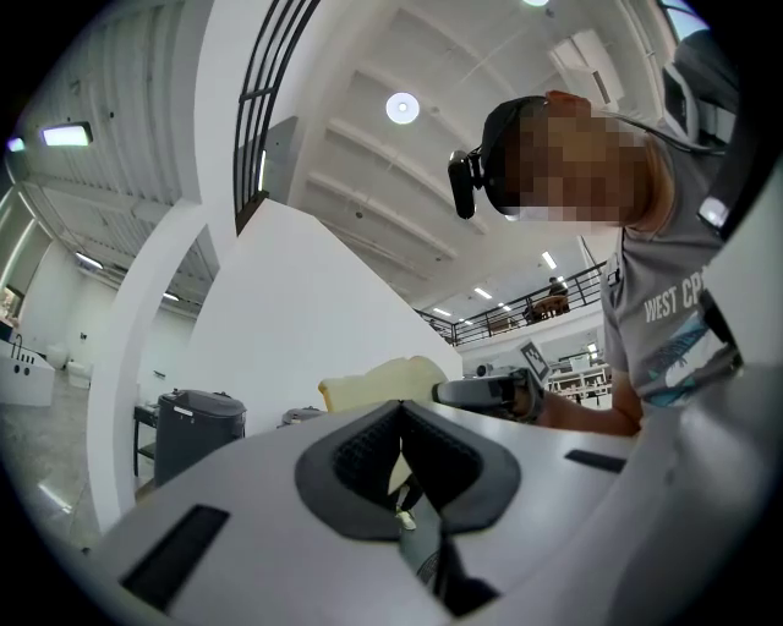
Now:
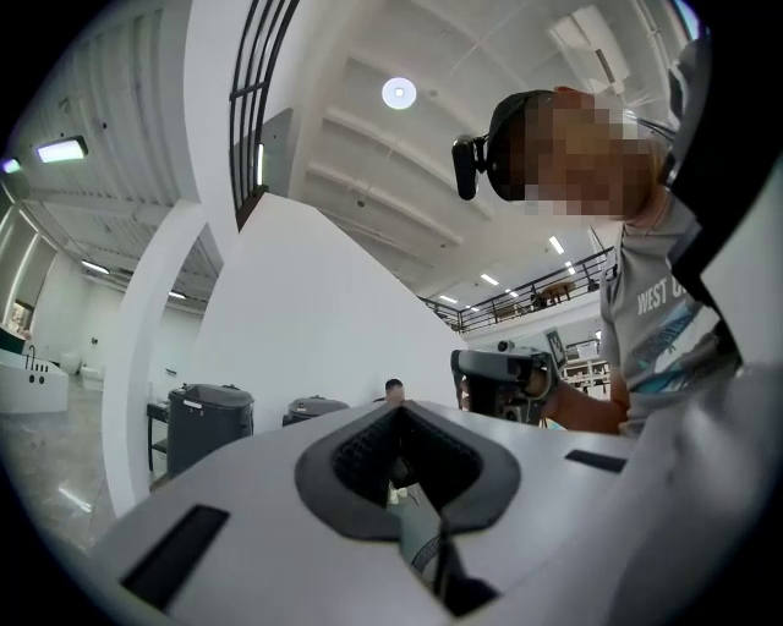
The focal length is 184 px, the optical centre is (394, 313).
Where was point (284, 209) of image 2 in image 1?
[283, 216]
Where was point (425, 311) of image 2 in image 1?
[420, 323]
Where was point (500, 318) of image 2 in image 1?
[494, 331]
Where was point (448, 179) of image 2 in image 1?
[445, 194]
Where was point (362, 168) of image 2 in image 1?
[362, 180]
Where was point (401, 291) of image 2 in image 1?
[397, 303]
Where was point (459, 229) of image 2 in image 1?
[454, 243]
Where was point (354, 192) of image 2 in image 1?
[352, 203]
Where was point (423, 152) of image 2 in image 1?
[422, 167]
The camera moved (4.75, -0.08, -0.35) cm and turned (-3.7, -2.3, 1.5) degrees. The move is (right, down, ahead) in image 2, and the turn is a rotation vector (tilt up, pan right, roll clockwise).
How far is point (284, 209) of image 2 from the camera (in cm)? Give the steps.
Match in image 1: (283, 216)
Lens distortion: too large to triangulate
Estimated depth ≈ 223.3 cm
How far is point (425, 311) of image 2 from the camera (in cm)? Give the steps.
Match in image 1: (420, 323)
Lens distortion: small
Without the rotation = (420, 323) rotated by (3.7, 2.3, -1.5) degrees = (428, 310)
Disparity in x = 428 - 425 = 3 px, too small to triangulate
Estimated depth ≈ 311.4 cm
